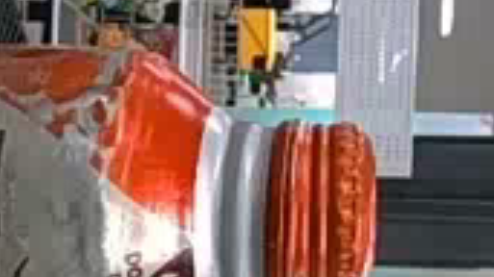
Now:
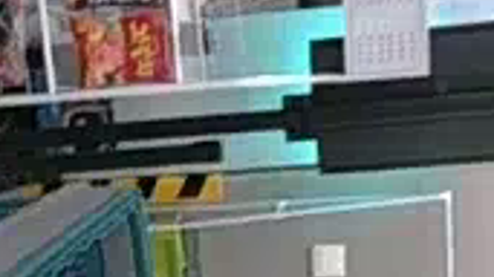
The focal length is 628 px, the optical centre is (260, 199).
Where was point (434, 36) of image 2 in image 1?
[418, 142]
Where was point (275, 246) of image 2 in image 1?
out of view
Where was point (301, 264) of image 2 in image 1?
out of view
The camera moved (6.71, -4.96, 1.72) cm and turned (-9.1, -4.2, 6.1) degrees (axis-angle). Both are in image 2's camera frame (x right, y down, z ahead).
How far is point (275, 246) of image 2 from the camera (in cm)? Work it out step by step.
In image 1: out of view, so can't triangulate
Estimated depth ≈ 238.1 cm
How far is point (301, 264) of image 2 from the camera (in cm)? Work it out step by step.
In image 1: out of view, so can't triangulate
Estimated depth ≈ 238.1 cm
